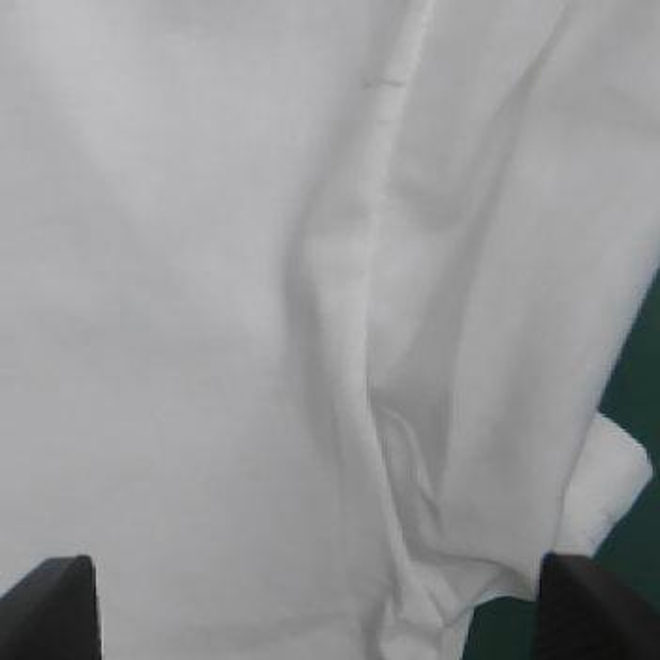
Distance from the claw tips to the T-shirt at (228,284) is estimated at twelve centimetres.
